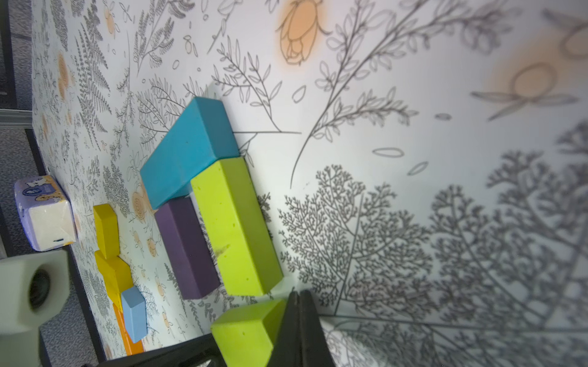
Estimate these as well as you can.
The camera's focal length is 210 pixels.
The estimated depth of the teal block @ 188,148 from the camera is 0.104 metres.
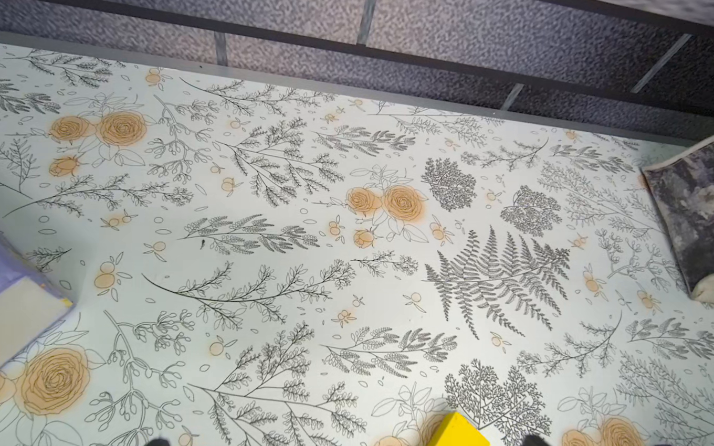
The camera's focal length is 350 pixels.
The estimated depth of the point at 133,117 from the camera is 0.320 metres.
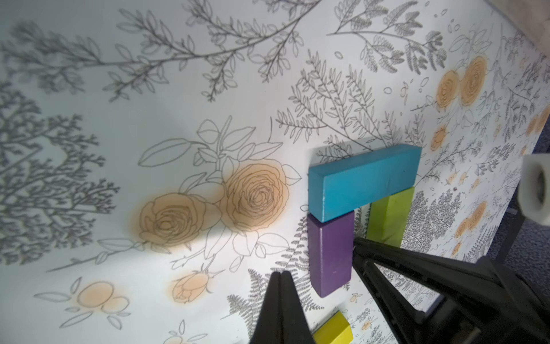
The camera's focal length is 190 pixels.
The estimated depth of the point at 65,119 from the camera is 0.063 metres.
